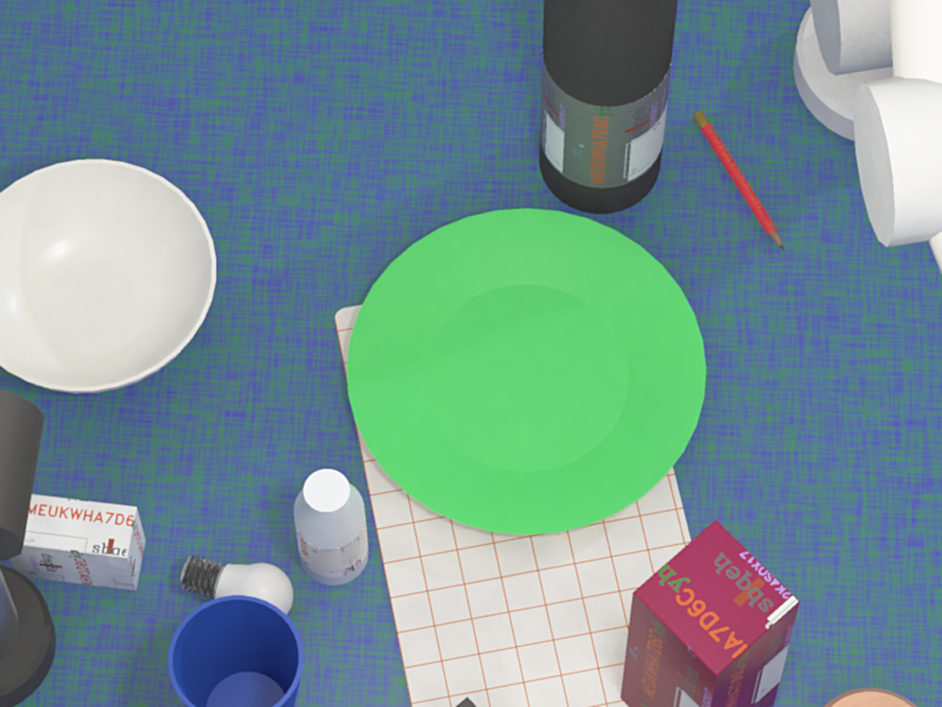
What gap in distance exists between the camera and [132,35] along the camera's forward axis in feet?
7.616

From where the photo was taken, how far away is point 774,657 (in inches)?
78.02

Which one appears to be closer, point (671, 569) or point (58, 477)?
point (671, 569)

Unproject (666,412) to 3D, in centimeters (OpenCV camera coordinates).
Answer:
(13.5, 4.1, 217.3)

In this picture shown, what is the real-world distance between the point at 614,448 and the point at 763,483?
105mm

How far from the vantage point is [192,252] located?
220.7 cm

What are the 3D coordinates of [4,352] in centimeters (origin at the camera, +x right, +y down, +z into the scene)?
(-32.2, -0.1, 217.7)

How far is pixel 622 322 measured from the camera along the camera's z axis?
2211 mm

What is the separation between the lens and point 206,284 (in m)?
2.184

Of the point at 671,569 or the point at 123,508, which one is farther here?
the point at 123,508

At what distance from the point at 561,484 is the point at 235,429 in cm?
23.0

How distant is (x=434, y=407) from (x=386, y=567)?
122mm

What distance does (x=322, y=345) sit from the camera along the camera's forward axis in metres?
2.213

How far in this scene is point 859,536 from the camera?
215.0 centimetres

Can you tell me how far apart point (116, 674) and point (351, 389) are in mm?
254

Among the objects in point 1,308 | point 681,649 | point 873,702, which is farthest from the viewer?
point 1,308

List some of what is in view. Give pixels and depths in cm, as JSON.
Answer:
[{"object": "bottle", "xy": [331, 528], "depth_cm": 205.9}, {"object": "bulb", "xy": [237, 581], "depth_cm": 209.7}]

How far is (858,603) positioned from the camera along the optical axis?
2.129 m
